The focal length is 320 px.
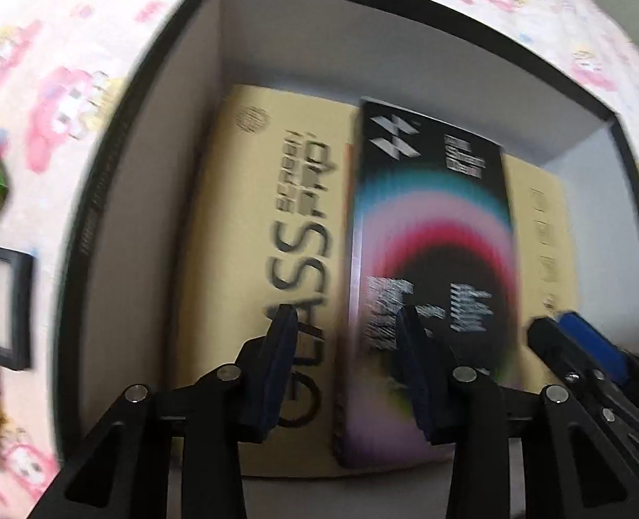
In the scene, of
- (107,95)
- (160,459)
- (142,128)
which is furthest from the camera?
(107,95)

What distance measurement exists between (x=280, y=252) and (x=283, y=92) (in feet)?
0.315

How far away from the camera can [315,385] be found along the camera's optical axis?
140 millimetres

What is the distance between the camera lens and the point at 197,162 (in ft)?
0.505

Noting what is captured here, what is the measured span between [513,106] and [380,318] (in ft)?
0.552

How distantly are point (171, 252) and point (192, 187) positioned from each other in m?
0.038

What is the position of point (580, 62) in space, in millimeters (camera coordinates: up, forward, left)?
(268, 262, -361)

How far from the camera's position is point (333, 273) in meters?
0.153

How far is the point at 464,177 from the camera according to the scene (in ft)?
0.533

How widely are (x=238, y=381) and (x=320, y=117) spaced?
147 mm

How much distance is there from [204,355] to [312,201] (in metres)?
0.092

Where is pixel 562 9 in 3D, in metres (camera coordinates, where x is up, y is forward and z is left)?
(0.424, 0.288, -0.414)

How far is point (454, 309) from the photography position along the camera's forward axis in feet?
0.478

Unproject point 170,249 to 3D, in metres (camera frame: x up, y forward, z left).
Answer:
(0.003, 0.133, 0.068)

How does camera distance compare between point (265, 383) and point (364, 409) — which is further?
point (364, 409)

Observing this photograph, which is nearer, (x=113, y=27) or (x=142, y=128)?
(x=142, y=128)

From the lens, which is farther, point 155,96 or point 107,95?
point 107,95

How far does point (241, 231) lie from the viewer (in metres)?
0.147

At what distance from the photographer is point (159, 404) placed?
0.072m

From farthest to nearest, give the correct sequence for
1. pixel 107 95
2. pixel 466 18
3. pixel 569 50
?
pixel 569 50 > pixel 107 95 > pixel 466 18

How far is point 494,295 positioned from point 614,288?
0.416 ft

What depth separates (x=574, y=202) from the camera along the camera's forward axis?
20.5cm

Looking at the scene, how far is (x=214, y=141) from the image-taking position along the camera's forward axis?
15.4cm
